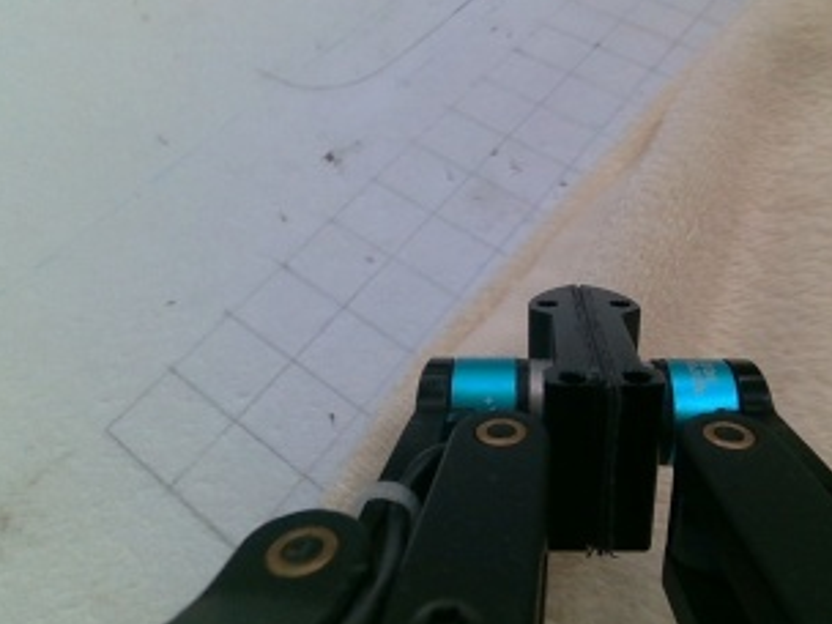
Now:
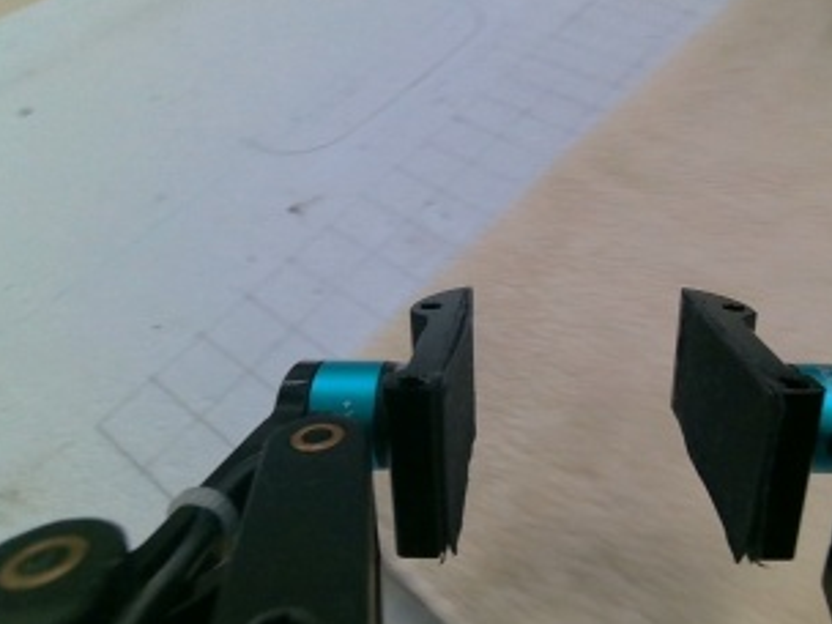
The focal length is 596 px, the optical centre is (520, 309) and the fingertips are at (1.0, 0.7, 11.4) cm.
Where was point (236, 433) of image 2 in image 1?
[284, 440]
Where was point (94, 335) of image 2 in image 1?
[92, 313]
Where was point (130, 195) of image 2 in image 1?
[124, 137]
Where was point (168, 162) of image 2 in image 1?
[169, 97]
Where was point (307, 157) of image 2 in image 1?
[340, 94]
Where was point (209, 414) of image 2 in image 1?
[247, 415]
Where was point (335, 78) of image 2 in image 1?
out of view
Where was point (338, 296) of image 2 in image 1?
[395, 266]
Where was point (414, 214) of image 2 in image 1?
[479, 166]
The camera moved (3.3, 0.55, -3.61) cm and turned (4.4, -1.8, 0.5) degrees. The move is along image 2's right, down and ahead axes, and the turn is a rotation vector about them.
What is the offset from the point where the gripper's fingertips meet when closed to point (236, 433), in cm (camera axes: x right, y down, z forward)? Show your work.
Same point in image 1: (284, 440)
Lens distortion: small
With the camera's turn undone = (284, 440) rotated by (-4.4, 1.8, -0.5) degrees = (302, 489)
Disparity in x = 302 - 236 = 66 px
Pixels from centre = 302 - 520 = -218 px
Depth = (focal length * move right - pixels from centre * move ahead) / disparity = (596 * 3.3 - (-218) * (-3.61)) / 66 = (1966.8 - 786.98) / 66 = 1179.82 / 66 = 17.9 cm
Right of the camera = (x - centre x) * depth / focal length = (236 - 520) * 17.9 / 596 = -8.5 cm
Down from the camera = (y - centre y) * depth / focal length = (433 - 309) * 17.9 / 596 = 3.7 cm
From the fingertips = (right, down, depth) - fingertips = (-8.5, 3.7, 17.9) - (1.0, 0.7, 11.4) = (-9.5, 3.0, 6.5) cm
Between the fingers? no
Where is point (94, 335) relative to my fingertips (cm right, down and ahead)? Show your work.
Same point in image 1: (92, 313)
Lens distortion: small
With the camera's turn undone = (92, 313) rotated by (-4.4, 1.8, -0.5) degrees = (119, 362)
Disparity in y = 362 - 335 = 27 px
Pixels from centre = 362 - 309 = 53 px
Depth = (focal length * move down - pixels from centre * move ahead) / disparity = (596 * 0.55 - 53 * (-3.61)) / 27 = (327.8 - (-191.33)) / 27 = 519.13 / 27 = 19.2 cm
Right of the camera ~ -13.9 cm
Down from the camera ~ 0.8 cm
From the fingertips = (right, down, depth) - fingertips = (-13.9, 0.8, 19.2) - (1.0, 0.7, 11.4) = (-14.9, 0.1, 7.8) cm
Between the fingers? no
